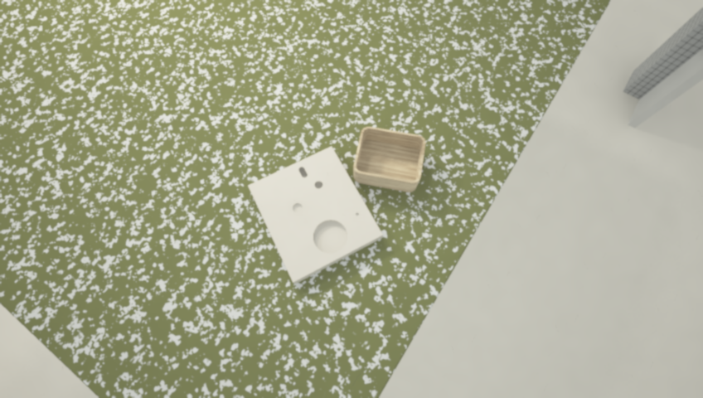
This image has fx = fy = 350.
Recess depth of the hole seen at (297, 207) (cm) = 0.4
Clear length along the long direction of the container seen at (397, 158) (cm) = 9.2
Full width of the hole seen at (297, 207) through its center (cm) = 1.5
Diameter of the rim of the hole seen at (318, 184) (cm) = 1.2
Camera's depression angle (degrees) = 70
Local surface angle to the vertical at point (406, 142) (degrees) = 1
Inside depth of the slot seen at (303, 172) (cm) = 1.1
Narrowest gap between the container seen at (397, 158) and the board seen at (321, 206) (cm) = 0.8
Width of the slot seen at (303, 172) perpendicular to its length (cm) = 0.9
